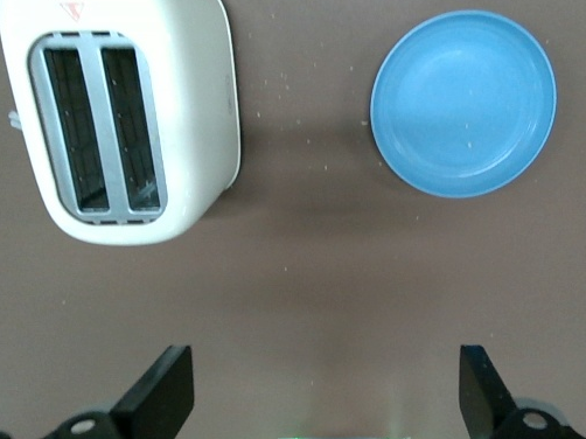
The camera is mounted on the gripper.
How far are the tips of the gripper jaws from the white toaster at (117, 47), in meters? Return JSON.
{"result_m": 0.281}

